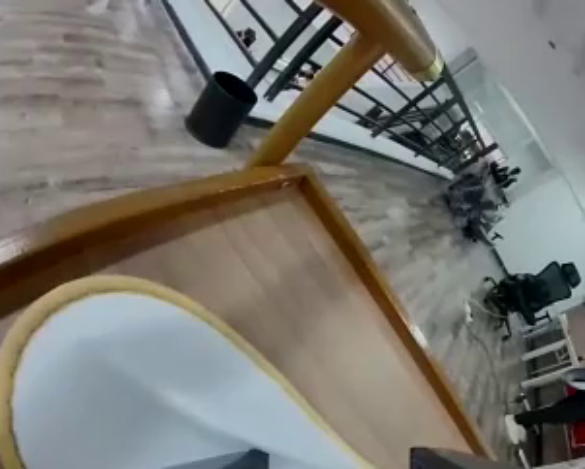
Which is further off, the spot at pixel (465,210) or the spot at pixel (448,51)?
=> spot at pixel (448,51)
Need depth of the spot at pixel (442,322) from the camera. In cm, please. No need to be exact.
=> 190
Estimate the distance between the camera and the spot at pixel (353,130). In cm, please. No need to be exact.
=> 257
Which one is closer up, the spot at pixel (541,421) or the spot at pixel (212,117)?
=> spot at pixel (212,117)
Estimate how far from the lens the spot at pixel (469,357) is. In cm, please. No need to be exact.
=> 191
